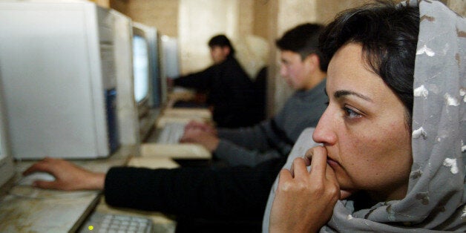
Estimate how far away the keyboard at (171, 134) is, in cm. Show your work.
Edges: (157, 141), (185, 123)
Actual span ≈ 16.3 cm
Span in the image = √((185 − 157)² + (141 − 123)²) = 33 px
Focal length ≈ 320 px
Distance = focal length × actual span / span in the image = 320 × 16.3 / 33 = 158.1 cm
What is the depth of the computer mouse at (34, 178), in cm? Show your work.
Edges: (18, 184), (54, 177)
Actual span ≈ 9.9 cm
Span in the image = √((54 − 18)² + (184 − 177)²) = 37 px
Distance = focal length × actual span / span in the image = 320 × 9.9 / 37 = 85.6 cm
